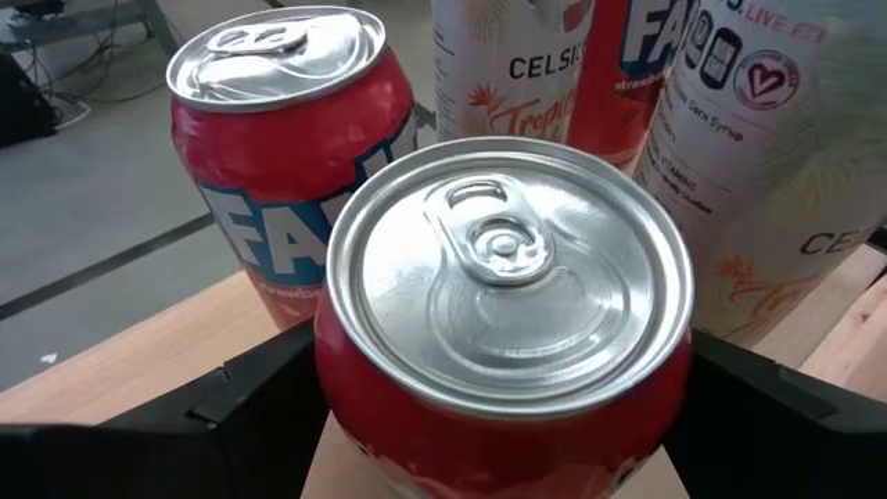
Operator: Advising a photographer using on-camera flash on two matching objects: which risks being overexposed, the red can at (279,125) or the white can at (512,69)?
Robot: the red can
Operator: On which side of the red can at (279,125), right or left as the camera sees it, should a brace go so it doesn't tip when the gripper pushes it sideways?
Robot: left
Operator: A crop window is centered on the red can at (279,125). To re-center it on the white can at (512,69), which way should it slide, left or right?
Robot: right
